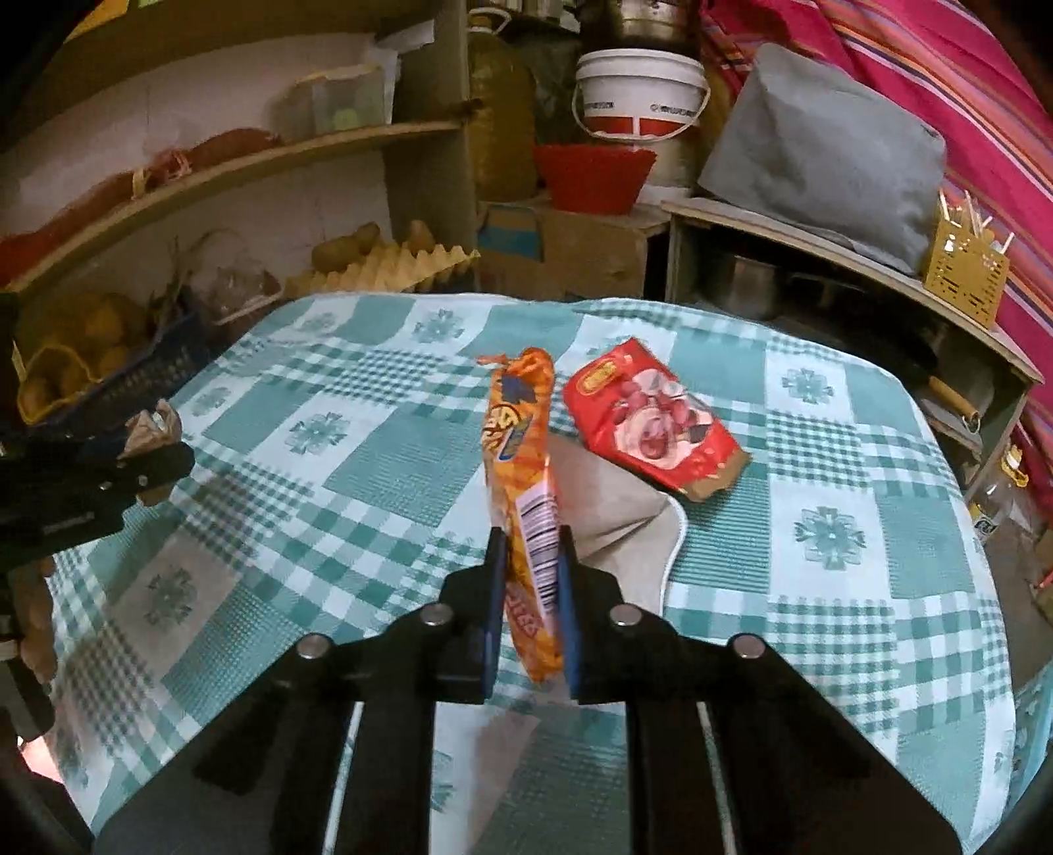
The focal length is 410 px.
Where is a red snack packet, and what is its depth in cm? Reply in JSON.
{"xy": [649, 421], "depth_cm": 20.5}
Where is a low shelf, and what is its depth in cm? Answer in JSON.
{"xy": [856, 264], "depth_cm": 41.3}
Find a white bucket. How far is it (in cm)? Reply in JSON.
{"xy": [639, 93], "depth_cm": 58.4}
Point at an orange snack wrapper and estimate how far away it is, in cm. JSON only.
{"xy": [524, 487], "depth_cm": 11.7}
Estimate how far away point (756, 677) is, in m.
0.05
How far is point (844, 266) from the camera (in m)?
0.43
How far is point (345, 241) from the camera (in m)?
0.67
